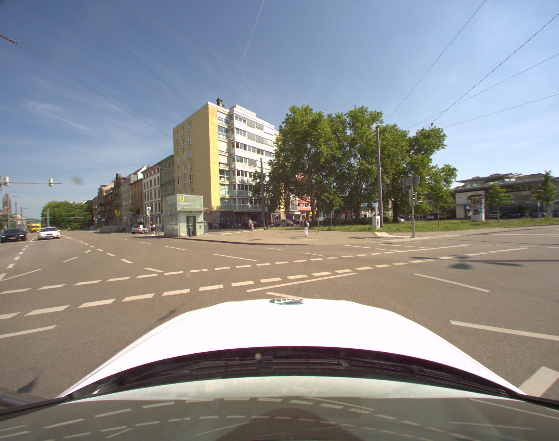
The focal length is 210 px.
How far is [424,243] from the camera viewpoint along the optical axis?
11357 millimetres

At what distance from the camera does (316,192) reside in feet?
129

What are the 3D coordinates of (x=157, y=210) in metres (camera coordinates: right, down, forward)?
(-33.47, -2.40, 55.53)

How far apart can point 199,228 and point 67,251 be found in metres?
10.7

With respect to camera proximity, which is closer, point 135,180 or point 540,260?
point 540,260

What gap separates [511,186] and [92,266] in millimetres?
74879

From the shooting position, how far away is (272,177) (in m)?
39.0

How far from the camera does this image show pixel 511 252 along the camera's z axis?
767cm

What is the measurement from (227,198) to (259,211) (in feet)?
24.5

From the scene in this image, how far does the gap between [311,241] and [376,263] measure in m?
7.01

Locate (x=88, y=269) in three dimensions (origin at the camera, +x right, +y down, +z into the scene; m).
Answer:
(-6.56, 1.66, 7.03)

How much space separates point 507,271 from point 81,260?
1489 centimetres

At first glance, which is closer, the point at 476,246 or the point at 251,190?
the point at 476,246

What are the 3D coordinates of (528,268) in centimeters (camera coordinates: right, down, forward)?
(636, 126, 543)

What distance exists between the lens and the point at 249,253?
9331 millimetres

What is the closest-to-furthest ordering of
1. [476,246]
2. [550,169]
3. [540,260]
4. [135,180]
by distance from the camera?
[540,260] < [476,246] < [550,169] < [135,180]

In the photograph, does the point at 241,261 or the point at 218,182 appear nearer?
the point at 241,261

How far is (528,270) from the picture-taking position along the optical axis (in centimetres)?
521

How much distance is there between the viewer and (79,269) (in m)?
7.13

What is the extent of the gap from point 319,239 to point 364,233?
5.11 metres

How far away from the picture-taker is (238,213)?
4197 cm

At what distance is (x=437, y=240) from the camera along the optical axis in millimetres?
12762

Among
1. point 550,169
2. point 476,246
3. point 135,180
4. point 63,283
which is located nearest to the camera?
point 63,283
